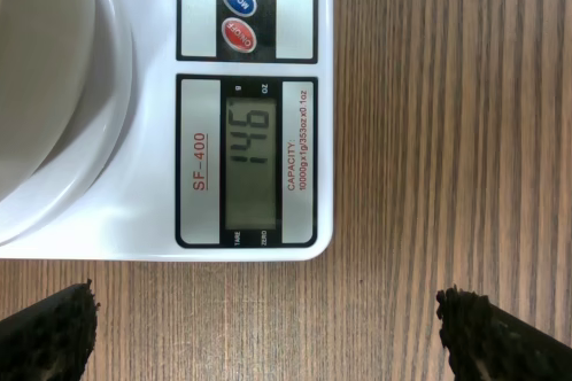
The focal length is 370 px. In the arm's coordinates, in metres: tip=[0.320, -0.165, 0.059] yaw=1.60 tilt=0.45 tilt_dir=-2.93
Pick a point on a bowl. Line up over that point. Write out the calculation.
Bowl: pixel (7, 111)
Going straight down, the gripper lands at: (287, 258)
Error right in the picture ≈ -0.055 m
Error up in the picture ≈ 0.047 m
Picture right, in the arm's axes = (cos(yaw), sin(yaw)) = (cos(1.60), sin(1.60)) = (-0.029, 1.000)
Picture up, in the arm's axes = (-sin(yaw), cos(yaw)) = (-1.000, -0.029)
Move = error right × picture right + error up × picture up = -0.055 × (-0.029, 1.000) + 0.047 × (-1.000, -0.029) = (-0.045, -0.056) m
New position = tip + move = (0.320, -0.165) + (-0.045, -0.056) = (0.275, -0.221) m
Distance to move = √((-0.045)² + (-0.056)²) = 0.072 m
Already lined up (within 0.02 m)? 0.072 ≥ 0.02, so no
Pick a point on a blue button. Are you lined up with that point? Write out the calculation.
Blue button: pixel (239, 0)
Going straight down, the gripper lands at: (287, 258)
Error right in the picture ≈ -0.020 m
Error up in the picture ≈ 0.103 m
Picture right, in the arm's axes = (cos(yaw), sin(yaw)) = (cos(1.60), sin(1.60)) = (-0.029, 1.000)
Picture up, in the arm's axes = (-sin(yaw), cos(yaw)) = (-1.000, -0.029)
Move = error right × picture right + error up × picture up = -0.020 × (-0.029, 1.000) + 0.103 × (-1.000, -0.029) = (-0.102, -0.023) m
New position = tip + move = (0.320, -0.165) + (-0.102, -0.023) = (0.218, -0.188) m
Distance to move = √((-0.102)² + (-0.023)²) = 0.105 m
Lined up (within 0.02 m)? 0.105 ≥ 0.02, so no
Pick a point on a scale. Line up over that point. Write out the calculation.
Scale: pixel (183, 176)
Going straight down, the gripper lands at: (287, 258)
Error right in the picture ≈ -0.040 m
Error up in the picture ≈ 0.032 m
Picture right, in the arm's axes = (cos(yaw), sin(yaw)) = (cos(1.60), sin(1.60)) = (-0.029, 1.000)
Picture up, in the arm's axes = (-sin(yaw), cos(yaw)) = (-1.000, -0.029)
Move = error right × picture right + error up × picture up = -0.040 × (-0.029, 1.000) + 0.032 × (-1.000, -0.029) = (-0.031, -0.041) m
New position = tip + move = (0.320, -0.165) + (-0.031, -0.041) = (0.289, -0.206) m
Distance to move = √((-0.031)² + (-0.041)²) = 0.051 m
Already lined up (within 0.02 m)? 0.051 ≥ 0.02, so no
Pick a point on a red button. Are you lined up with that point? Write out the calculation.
Red button: pixel (239, 36)
Going straight down, the gripper lands at: (287, 258)
Error right in the picture ≈ -0.019 m
Error up in the picture ≈ 0.089 m
Picture right, in the arm's axes = (cos(yaw), sin(yaw)) = (cos(1.60), sin(1.60)) = (-0.029, 1.000)
Picture up, in the arm's axes = (-sin(yaw), cos(yaw)) = (-1.000, -0.029)
Move = error right × picture right + error up × picture up = -0.019 × (-0.029, 1.000) + 0.089 × (-1.000, -0.029) = (-0.088, -0.022) m
New position = tip + move = (0.320, -0.165) + (-0.088, -0.022) = (0.232, -0.187) m
Distance to move = √((-0.088)² + (-0.022)²) = 0.091 m
Lined up (within 0.02 m)? 0.091 ≥ 0.02, so no
